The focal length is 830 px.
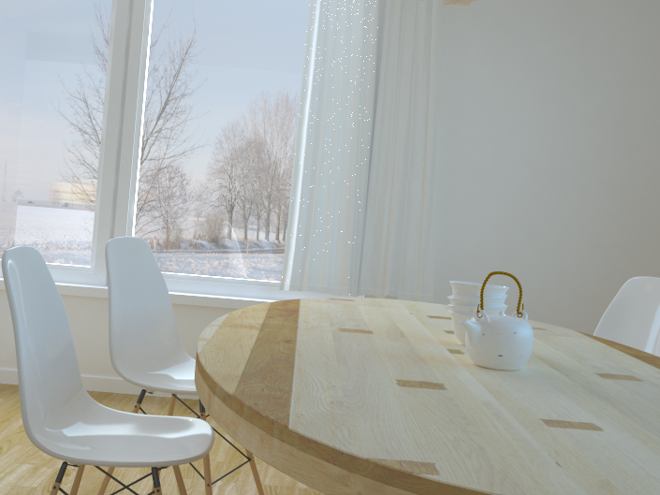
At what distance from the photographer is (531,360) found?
1991 mm

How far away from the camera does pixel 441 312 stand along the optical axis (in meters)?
2.86

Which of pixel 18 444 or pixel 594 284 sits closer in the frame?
pixel 18 444

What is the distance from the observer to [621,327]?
300cm

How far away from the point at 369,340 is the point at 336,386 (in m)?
0.59

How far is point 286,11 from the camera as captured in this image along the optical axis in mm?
4388

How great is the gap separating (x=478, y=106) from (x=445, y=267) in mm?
864

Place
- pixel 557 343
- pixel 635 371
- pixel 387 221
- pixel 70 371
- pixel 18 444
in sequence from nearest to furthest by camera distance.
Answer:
1. pixel 635 371
2. pixel 70 371
3. pixel 557 343
4. pixel 18 444
5. pixel 387 221

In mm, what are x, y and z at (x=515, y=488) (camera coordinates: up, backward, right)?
(-289, -1022, 222)

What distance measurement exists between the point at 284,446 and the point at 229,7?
3570 millimetres

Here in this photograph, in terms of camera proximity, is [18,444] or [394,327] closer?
[394,327]

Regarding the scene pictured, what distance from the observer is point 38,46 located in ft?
14.3

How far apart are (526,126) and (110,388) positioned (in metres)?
2.58

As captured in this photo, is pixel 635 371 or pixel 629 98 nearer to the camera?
pixel 635 371

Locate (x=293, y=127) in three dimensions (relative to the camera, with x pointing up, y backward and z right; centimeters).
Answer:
(64, -442, -20)

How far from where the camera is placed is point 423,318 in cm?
263

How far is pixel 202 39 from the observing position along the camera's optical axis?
14.4 ft

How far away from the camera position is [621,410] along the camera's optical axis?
152cm

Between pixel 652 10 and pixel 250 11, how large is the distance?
2.12 m

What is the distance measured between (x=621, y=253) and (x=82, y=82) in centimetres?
300

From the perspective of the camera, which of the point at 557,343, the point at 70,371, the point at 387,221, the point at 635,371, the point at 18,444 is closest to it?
the point at 635,371

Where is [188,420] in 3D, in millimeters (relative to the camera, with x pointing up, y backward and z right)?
(-444, -2150, -364)

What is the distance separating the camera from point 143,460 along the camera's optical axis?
1804mm
